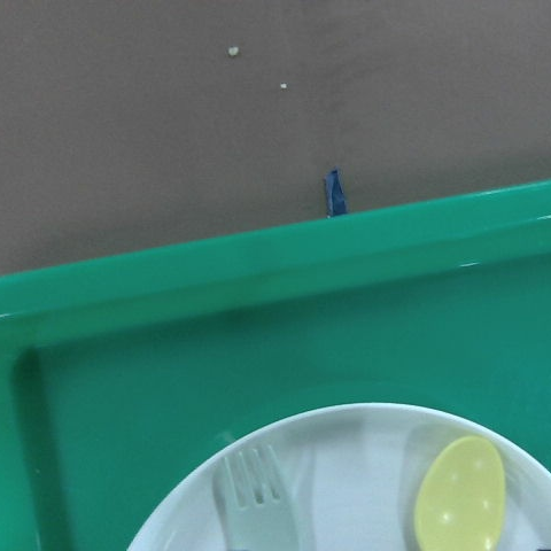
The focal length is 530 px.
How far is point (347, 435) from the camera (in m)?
0.20
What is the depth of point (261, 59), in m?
0.21
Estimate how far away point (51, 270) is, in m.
0.17
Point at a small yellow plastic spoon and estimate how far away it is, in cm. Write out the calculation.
Location: (459, 507)
Endpoints: (419, 493), (504, 493)
Size in the image = 504 - 419 = 85 px
Real size: about 3.3 cm
Depth = focal length * real size / size in the image = 530 * 3.3 / 85 = 20.6 cm
